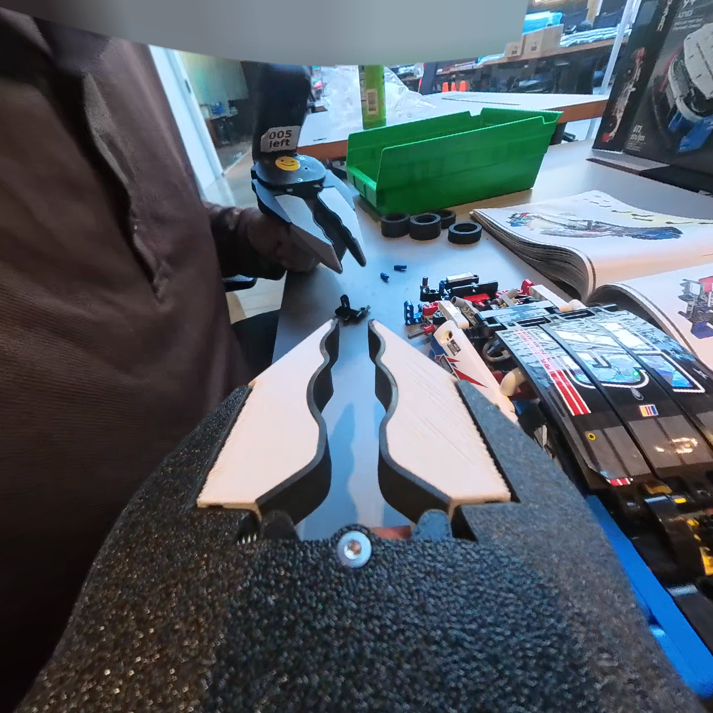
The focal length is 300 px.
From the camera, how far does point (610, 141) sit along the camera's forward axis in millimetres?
610

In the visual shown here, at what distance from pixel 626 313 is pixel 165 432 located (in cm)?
26.8

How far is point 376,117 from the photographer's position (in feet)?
2.32

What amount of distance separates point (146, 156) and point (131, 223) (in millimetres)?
54

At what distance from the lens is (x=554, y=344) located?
0.15 metres

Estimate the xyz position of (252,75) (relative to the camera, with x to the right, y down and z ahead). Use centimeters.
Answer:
(-8.5, -23.0, 24.9)

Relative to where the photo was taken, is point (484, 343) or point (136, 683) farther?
point (484, 343)

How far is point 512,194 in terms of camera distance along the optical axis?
20.25 inches

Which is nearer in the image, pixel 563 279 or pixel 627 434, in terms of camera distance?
pixel 627 434

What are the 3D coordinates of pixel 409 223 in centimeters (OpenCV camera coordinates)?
(7.6, -18.6, 42.7)

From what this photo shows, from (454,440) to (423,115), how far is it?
1006 mm

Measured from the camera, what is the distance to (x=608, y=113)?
1.963 feet

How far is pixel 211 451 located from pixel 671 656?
0.454 feet

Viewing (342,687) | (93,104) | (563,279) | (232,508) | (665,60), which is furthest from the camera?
(665,60)

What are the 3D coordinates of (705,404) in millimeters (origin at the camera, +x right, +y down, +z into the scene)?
(140, 19, 122)

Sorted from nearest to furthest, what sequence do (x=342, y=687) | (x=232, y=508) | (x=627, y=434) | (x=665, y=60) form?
(x=342, y=687) < (x=232, y=508) < (x=627, y=434) < (x=665, y=60)

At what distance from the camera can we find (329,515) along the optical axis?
17.5 centimetres

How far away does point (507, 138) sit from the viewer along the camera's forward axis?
0.45 m

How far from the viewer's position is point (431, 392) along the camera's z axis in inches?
3.63

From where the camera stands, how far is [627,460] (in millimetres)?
114

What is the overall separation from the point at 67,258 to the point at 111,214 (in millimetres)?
42

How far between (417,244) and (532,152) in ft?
0.84

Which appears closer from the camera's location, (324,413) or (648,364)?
(648,364)
